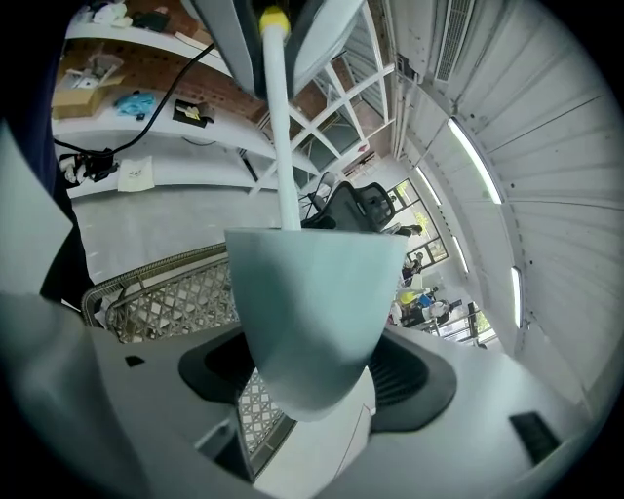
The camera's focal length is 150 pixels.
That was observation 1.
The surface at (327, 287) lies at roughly 6 centimetres from the camera.
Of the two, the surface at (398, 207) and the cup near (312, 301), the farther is the surface at (398, 207).
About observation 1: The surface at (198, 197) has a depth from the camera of 102 centimetres.
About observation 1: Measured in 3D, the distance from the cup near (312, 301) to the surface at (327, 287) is 1 centimetre.
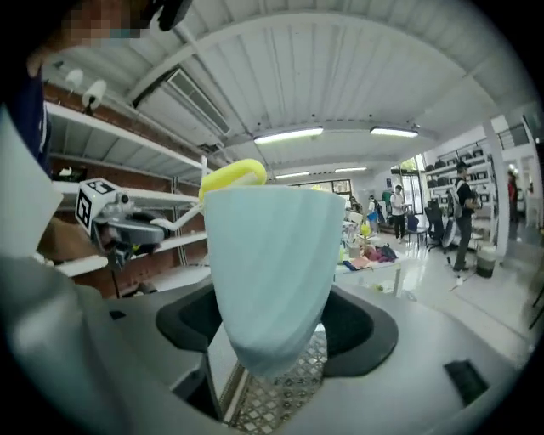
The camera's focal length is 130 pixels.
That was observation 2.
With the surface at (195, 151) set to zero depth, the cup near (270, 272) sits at -189 centimetres.
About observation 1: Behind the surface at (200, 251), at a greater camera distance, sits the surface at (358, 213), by 55 centimetres.
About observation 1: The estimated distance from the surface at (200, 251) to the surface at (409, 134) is 439 centimetres.
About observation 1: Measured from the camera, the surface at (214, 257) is 41 centimetres away.
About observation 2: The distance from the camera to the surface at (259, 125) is 206 centimetres.
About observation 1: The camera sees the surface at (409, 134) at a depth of 262 centimetres.
